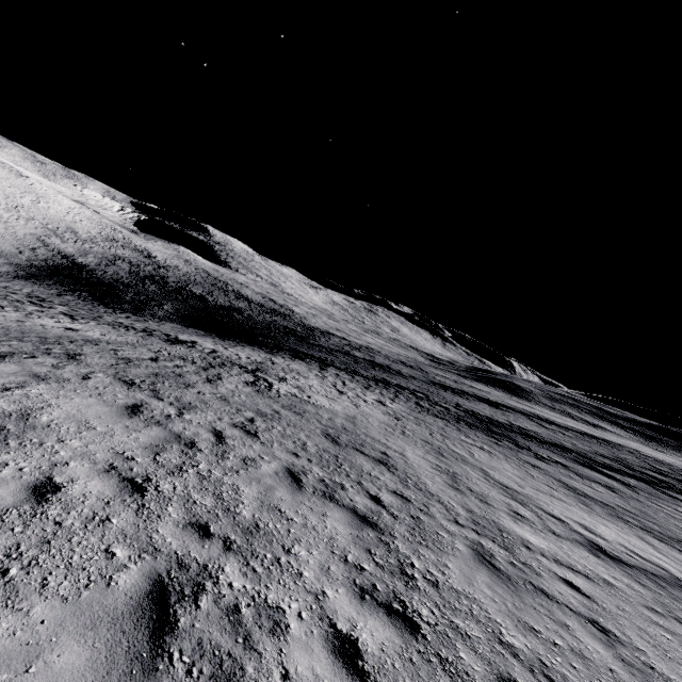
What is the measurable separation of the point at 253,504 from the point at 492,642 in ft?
12.6

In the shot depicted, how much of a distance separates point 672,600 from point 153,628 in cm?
1109

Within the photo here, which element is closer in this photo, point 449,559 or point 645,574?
point 449,559

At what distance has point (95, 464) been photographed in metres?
5.29

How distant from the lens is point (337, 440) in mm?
11242

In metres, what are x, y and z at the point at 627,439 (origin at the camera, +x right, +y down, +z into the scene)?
(57.90, 19.95, 69.00)

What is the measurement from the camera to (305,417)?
1304cm

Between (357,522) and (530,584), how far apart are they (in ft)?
10.9

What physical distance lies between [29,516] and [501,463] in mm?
17853

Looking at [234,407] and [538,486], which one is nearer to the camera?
[234,407]

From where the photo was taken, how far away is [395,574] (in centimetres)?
510

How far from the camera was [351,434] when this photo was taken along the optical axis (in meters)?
12.7

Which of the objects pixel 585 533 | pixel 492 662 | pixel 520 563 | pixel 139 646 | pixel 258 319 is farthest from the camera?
pixel 258 319

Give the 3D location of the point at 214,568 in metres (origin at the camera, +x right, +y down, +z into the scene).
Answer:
(-1.48, 2.67, 4.01)

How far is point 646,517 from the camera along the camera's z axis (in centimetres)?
1500

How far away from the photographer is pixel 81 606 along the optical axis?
303cm

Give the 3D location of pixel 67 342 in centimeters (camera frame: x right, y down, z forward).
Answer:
(-1019, 6, 1271)

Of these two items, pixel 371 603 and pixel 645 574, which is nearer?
pixel 371 603

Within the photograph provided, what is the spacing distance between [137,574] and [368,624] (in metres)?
2.61

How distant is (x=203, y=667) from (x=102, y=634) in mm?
884

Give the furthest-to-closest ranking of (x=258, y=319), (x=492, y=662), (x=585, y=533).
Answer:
1. (x=258, y=319)
2. (x=585, y=533)
3. (x=492, y=662)

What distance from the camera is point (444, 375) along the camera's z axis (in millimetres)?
71688

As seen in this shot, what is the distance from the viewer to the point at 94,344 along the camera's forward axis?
13906mm
